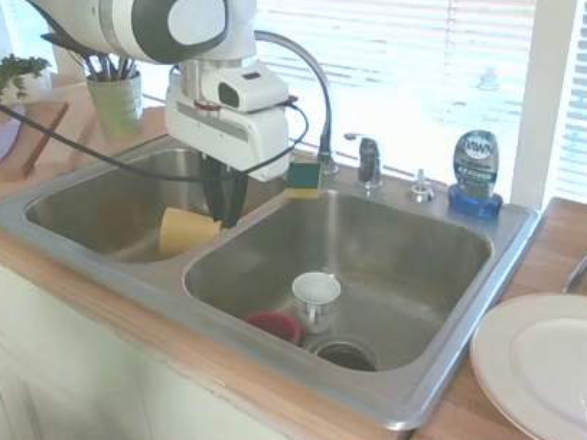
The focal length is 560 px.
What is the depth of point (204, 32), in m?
0.53
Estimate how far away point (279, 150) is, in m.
0.61
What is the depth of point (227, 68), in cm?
60.0
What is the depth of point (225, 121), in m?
0.64
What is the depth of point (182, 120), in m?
0.70
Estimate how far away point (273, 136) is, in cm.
60.1
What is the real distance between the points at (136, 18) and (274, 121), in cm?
17.7
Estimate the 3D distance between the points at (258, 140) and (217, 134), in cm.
8.3
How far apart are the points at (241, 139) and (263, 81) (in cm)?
6.8
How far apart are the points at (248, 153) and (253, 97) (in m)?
0.07
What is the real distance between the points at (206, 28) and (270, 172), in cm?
16.6
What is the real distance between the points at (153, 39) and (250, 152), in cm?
16.4
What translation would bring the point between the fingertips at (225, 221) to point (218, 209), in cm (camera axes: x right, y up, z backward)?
-0.9, 1.5, 0.4
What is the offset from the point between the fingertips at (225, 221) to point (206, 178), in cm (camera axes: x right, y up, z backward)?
-2.1, 5.6, 1.8
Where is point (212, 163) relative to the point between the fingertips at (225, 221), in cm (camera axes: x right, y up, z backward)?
-1.1, 7.4, 3.7
